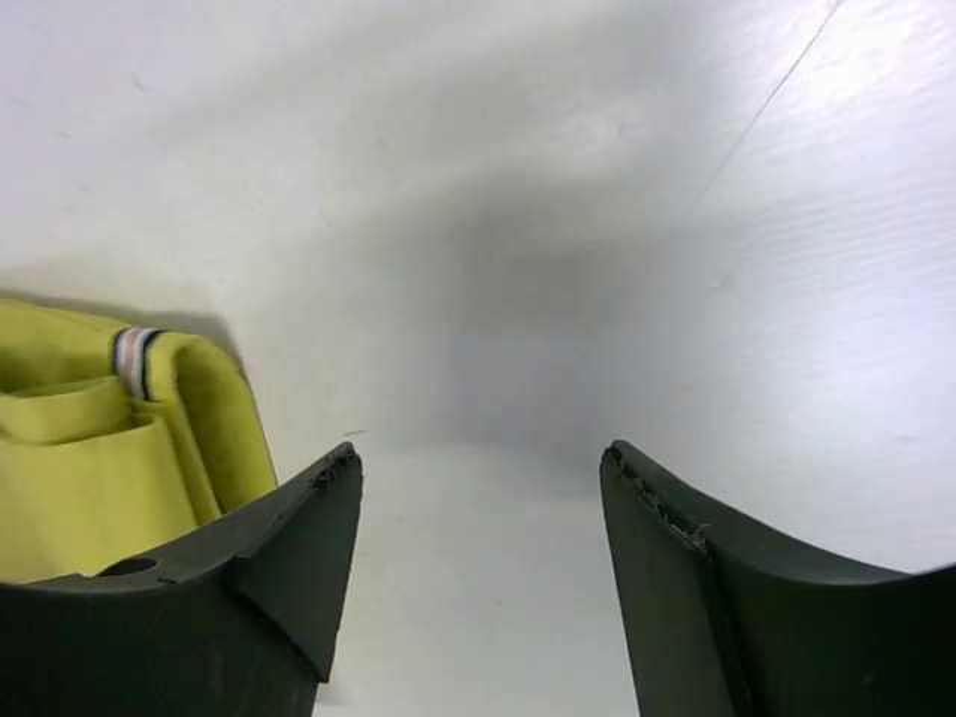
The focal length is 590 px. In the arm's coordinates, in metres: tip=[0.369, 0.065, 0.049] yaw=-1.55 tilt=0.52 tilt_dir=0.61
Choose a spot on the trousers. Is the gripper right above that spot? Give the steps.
Trousers: at (90, 463)
Where the gripper would land: (533, 359)
Gap right in the image ≈ -0.131 m
Gap up in the image ≈ -0.024 m
Image right, in the arm's axes = (cos(yaw), sin(yaw)) = (cos(-1.55), sin(-1.55)) = (0.021, -1.000)
Image up, in the arm's axes = (-sin(yaw), cos(yaw)) = (1.000, 0.021)
Move = gap right × image right + gap up × image up = -0.131 × (0.021, -1.000) + (-0.024) × (1.000, 0.021) = (-0.027, 0.130) m
Target = tip + move = (0.369, 0.065) + (-0.027, 0.130) = (0.342, 0.195) m
Distance to move = √((-0.027)² + 0.130²) = 0.133 m
Lined up (within 0.02 m)? 0.133 ≥ 0.02, so no
